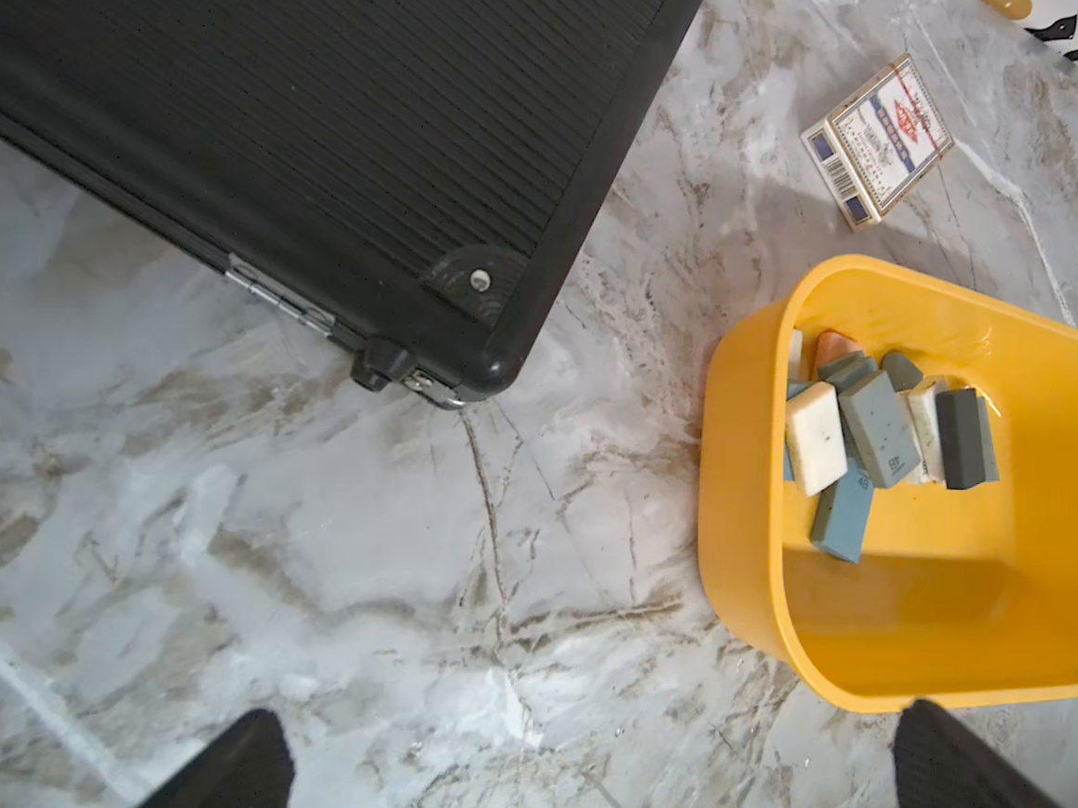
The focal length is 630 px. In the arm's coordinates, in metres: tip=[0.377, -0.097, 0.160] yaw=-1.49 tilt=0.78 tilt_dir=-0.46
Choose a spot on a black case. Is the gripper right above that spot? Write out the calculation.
Black case: pixel (326, 27)
Spot straight below the gripper: (408, 602)
Gap right in the image ≈ -0.042 m
Gap up in the image ≈ 0.156 m
Image right, in the arm's axes = (cos(yaw), sin(yaw)) = (cos(-1.49), sin(-1.49)) = (0.081, -0.997)
Image up, in the arm's axes = (-sin(yaw), cos(yaw)) = (0.997, 0.081)
Move = gap right × image right + gap up × image up = -0.042 × (0.081, -0.997) + 0.156 × (0.997, 0.081) = (0.152, 0.055) m
Goal = tip + move = (0.377, -0.097) + (0.152, 0.055) = (0.529, -0.042) m
Length of the move = √(0.152² + 0.055²) = 0.162 m
Lined up (within 0.02 m)? 0.162 ≥ 0.02, so no
